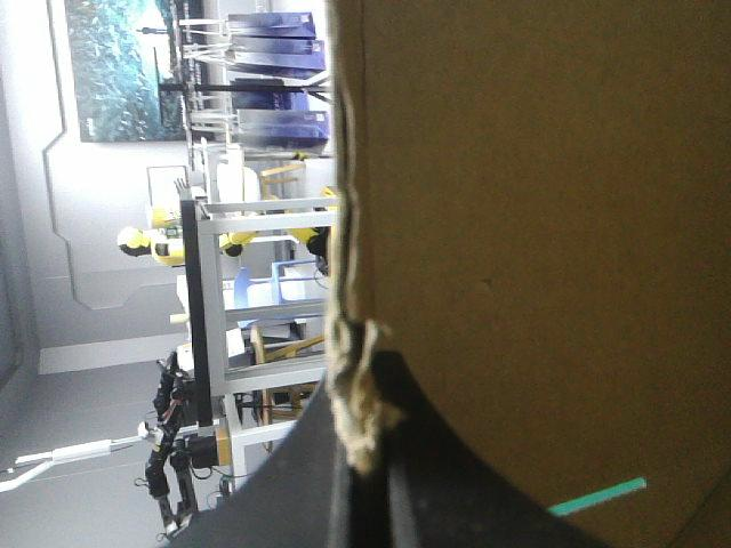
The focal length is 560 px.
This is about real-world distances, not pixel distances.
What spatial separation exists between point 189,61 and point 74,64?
3.51 meters

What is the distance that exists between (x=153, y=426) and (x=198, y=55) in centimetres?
149.2

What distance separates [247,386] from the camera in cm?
194.2

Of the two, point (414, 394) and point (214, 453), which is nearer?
point (414, 394)

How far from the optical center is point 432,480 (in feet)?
0.23

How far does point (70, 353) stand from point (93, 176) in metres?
1.83

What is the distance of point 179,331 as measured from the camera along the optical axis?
20.472ft

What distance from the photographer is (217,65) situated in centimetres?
254.3

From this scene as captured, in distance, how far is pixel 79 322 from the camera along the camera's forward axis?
233.42 inches

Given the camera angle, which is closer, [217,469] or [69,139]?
[217,469]

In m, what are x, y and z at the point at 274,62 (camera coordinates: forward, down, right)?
(2.378, -0.772, -0.362)

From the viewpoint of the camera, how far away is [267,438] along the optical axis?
1.92 m

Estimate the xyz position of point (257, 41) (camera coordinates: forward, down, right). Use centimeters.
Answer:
(235.9, -85.0, -42.9)

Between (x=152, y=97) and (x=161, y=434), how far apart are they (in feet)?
14.43

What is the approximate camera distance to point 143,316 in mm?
6116

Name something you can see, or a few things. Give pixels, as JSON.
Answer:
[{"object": "brown board", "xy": [537, 171]}]

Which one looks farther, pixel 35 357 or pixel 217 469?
pixel 35 357

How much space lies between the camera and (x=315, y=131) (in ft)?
7.93
